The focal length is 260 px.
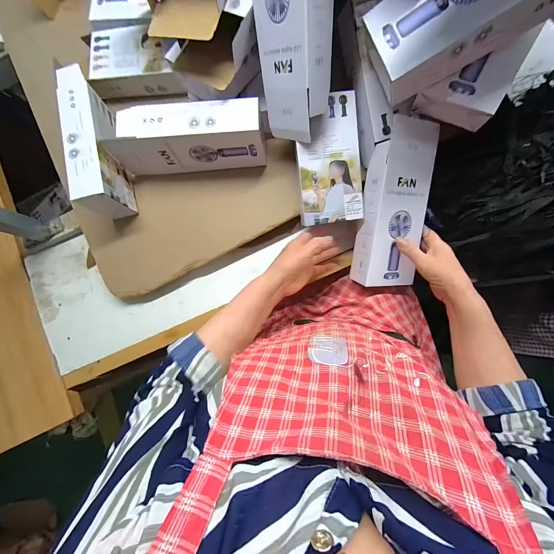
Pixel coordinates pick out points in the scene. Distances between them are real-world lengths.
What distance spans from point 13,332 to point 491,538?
723 mm

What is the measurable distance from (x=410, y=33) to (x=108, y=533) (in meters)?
0.523

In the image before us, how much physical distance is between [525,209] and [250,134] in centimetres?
41.8

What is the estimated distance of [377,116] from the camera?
393 mm

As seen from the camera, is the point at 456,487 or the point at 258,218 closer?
the point at 456,487

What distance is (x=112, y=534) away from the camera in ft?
0.512

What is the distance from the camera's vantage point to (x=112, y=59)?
45.3 cm

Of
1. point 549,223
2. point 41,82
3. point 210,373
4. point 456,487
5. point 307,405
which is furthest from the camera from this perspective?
point 41,82

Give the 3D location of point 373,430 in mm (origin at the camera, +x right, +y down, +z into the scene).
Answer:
(80, 127, 214)

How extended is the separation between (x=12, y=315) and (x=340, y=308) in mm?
633

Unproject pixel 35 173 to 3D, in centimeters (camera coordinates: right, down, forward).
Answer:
(-87.7, -37.6, 94.1)

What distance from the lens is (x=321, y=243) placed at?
1.284 feet

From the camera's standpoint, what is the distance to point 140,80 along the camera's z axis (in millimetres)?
464

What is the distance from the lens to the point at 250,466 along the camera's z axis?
182 millimetres

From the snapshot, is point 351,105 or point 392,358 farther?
point 351,105

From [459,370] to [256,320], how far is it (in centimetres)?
29.3

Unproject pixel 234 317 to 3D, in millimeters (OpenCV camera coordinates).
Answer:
(-58, 56, 358)

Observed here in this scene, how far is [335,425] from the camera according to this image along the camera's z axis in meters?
0.204

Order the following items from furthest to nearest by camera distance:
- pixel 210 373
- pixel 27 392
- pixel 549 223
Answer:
pixel 27 392
pixel 549 223
pixel 210 373

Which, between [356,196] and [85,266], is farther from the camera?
[85,266]

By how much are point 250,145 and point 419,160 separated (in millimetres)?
262

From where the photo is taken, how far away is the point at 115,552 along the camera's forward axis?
0.467ft

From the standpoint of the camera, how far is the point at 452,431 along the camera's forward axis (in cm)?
20.8
